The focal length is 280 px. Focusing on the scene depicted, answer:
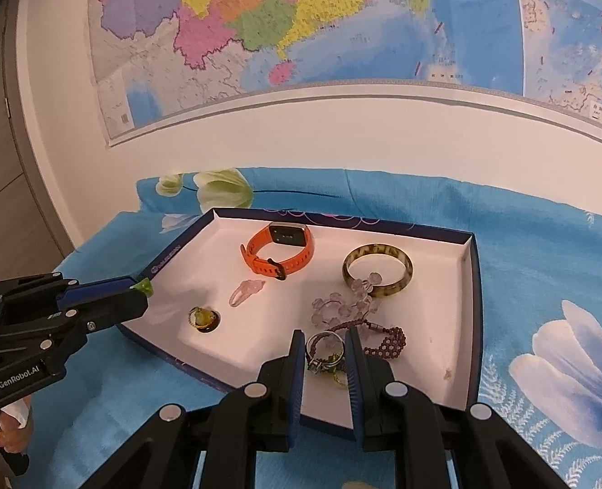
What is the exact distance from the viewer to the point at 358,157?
1.063 feet

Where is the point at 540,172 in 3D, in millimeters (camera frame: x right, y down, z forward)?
(266, -91, 220)

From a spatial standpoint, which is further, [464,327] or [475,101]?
[475,101]

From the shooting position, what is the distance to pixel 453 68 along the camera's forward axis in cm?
21.4

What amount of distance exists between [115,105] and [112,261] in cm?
36.8

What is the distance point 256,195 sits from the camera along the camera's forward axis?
0.39m

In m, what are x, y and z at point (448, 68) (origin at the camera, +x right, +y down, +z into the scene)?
(0.146, -0.188, 0.216)

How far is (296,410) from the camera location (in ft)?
0.24

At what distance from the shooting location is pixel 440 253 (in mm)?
235

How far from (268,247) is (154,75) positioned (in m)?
0.39

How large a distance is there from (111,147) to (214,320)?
598 millimetres

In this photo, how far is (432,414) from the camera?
60 mm

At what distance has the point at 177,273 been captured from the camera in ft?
0.93

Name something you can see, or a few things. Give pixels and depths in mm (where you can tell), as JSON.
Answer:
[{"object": "purple beaded bracelet", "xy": [387, 340]}, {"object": "clear crystal bracelet", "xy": [342, 303]}, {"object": "silver ring", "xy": [322, 349]}, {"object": "blue floral cloth", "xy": [548, 273], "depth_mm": 192}, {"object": "wall map", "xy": [322, 24]}]

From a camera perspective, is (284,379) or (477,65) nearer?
(284,379)

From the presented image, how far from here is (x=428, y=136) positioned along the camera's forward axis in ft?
0.89

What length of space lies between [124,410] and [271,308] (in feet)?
0.51

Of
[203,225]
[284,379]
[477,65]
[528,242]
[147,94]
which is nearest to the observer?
[284,379]
